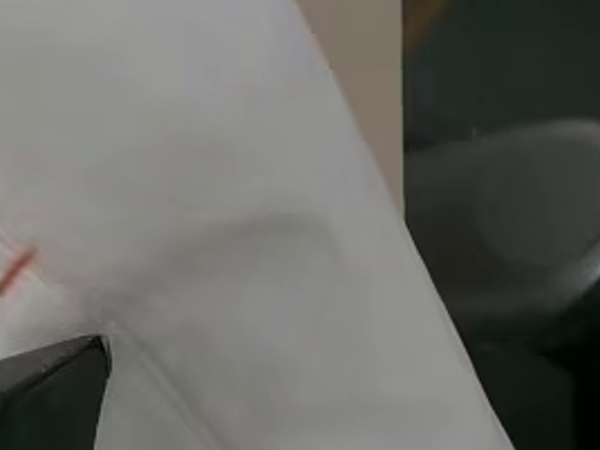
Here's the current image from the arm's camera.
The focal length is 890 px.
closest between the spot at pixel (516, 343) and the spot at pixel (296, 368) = the spot at pixel (296, 368)
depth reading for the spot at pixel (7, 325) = 108 mm
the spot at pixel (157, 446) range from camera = 111 mm
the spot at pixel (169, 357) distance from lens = 113 mm
